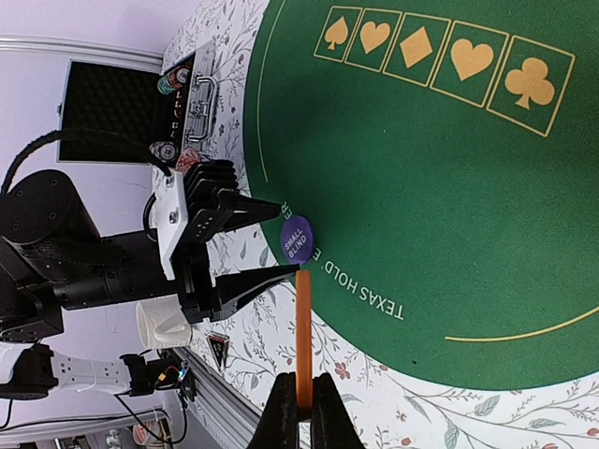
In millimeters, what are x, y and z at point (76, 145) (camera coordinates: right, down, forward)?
(-436, -150, 501)

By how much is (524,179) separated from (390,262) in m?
0.112

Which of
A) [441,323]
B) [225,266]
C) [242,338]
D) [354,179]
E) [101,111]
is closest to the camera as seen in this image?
[441,323]

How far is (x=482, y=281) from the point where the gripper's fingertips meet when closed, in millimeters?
137

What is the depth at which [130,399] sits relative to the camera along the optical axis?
74.3cm

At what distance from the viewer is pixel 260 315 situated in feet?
1.191

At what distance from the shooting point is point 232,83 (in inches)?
16.22

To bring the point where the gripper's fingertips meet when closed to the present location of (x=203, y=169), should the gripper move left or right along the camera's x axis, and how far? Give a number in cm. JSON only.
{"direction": "left", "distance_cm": 5.5}

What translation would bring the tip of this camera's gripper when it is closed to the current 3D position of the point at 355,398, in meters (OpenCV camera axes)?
(0.047, 0.105, 0.160)

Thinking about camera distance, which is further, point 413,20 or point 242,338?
point 242,338

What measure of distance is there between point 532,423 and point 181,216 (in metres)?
0.252

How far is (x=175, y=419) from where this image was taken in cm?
70.7

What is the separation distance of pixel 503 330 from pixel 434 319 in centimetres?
4.9

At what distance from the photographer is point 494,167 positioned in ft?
0.545

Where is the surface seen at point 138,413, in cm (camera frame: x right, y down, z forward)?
(-49.0, 57.4, 75.4)

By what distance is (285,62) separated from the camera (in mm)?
317

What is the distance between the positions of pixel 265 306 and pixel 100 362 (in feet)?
1.202

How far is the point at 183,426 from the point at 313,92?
2.573 ft

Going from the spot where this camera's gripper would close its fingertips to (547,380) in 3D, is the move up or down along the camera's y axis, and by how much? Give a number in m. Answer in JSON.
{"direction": "down", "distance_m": 0.042}

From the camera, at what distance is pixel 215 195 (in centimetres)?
16.7

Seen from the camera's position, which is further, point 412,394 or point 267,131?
point 267,131

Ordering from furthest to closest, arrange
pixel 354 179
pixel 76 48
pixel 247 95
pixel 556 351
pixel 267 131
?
pixel 76 48
pixel 247 95
pixel 267 131
pixel 354 179
pixel 556 351

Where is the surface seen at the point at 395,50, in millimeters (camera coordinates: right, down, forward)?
(73, -133, 214)

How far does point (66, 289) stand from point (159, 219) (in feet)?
0.336

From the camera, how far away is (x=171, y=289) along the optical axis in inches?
9.13

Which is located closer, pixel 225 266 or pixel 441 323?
pixel 441 323

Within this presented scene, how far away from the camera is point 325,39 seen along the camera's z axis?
270 mm
